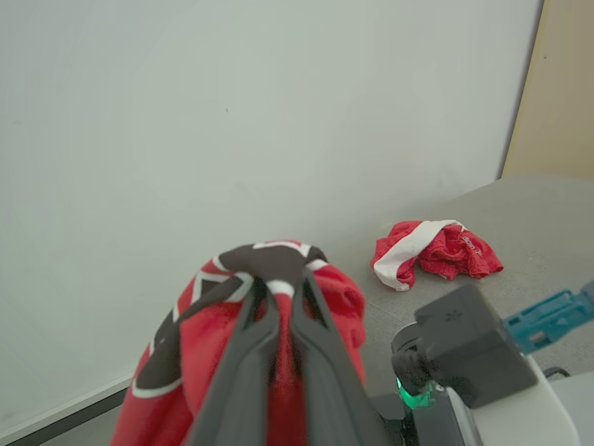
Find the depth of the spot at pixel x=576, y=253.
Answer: Approximately 61.2 cm.
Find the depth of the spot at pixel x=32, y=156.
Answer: Approximately 51.3 cm.
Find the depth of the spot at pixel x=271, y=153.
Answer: Approximately 81.7 cm.
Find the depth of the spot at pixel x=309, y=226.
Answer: Approximately 97.0 cm.
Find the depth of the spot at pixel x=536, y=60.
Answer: Approximately 134.8 cm.
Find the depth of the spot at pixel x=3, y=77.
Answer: Approximately 46.8 cm.
